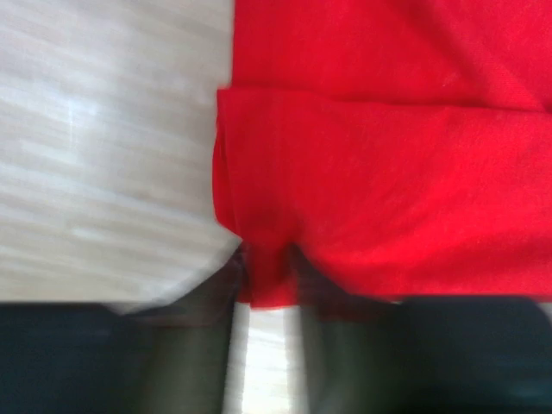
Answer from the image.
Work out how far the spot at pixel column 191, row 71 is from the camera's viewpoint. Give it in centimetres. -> 12.2cm.
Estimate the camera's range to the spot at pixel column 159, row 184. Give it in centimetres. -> 13.6cm.
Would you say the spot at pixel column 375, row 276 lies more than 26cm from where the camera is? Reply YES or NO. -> NO.
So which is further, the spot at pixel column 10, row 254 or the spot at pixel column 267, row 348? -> The spot at pixel column 267, row 348.
